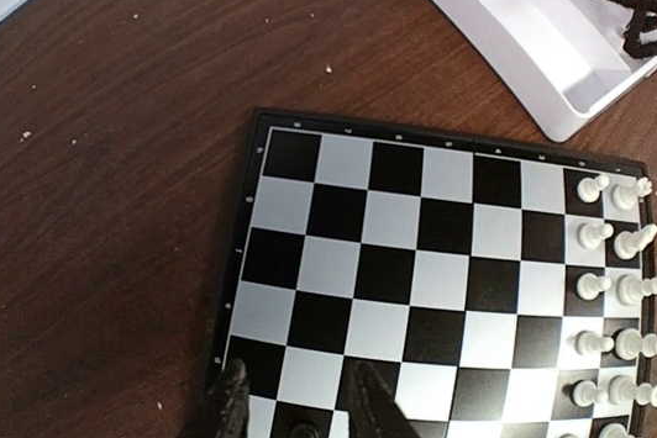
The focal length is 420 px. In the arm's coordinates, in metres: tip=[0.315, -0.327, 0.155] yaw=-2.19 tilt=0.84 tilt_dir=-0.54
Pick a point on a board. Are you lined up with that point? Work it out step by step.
Board: at (416, 252)
Spot straight below the gripper: (320, 357)
Error right in the picture ≈ 0.055 m
Error up in the picture ≈ 0.056 m
Picture right, in the arm's axes = (cos(yaw), sin(yaw)) = (cos(-2.19), sin(-2.19)) = (-0.580, -0.814)
Picture up, in the arm's axes = (-sin(yaw), cos(yaw)) = (0.814, -0.580)
Move = error right × picture right + error up × picture up = 0.055 × (-0.580, -0.814) + 0.056 × (0.814, -0.580) = (0.014, -0.077) m
New position = tip + move = (0.315, -0.327) + (0.014, -0.077) = (0.329, -0.404) m
Length of the move = √(0.014² + (-0.077)²) = 0.078 m
Lined up (within 0.02 m)? 0.078 ≥ 0.02, so no
